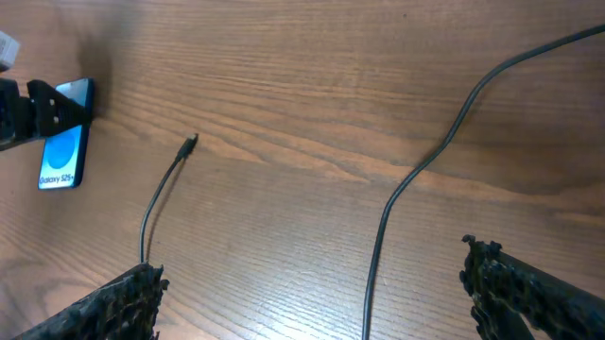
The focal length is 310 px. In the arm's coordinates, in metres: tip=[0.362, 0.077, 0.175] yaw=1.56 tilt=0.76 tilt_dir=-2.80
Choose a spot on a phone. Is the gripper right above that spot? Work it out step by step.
Phone: pixel (61, 168)
Spot straight below the gripper: (366, 264)
Error right in the picture ≈ -0.389 m
Error up in the picture ≈ 0.115 m
Picture right, in the arm's axes = (cos(yaw), sin(yaw)) = (cos(1.56), sin(1.56)) = (0.011, 1.000)
Picture up, in the arm's axes = (-sin(yaw), cos(yaw)) = (-1.000, 0.011)
Move = error right × picture right + error up × picture up = -0.389 × (0.011, 1.000) + 0.115 × (-1.000, 0.011) = (-0.119, -0.388) m
Target = tip + move = (0.362, 0.077) + (-0.119, -0.388) = (0.243, -0.311) m
Length of the move = √((-0.119)² + (-0.388)²) = 0.406 m
Lined up (within 0.02 m)? 0.406 ≥ 0.02, so no
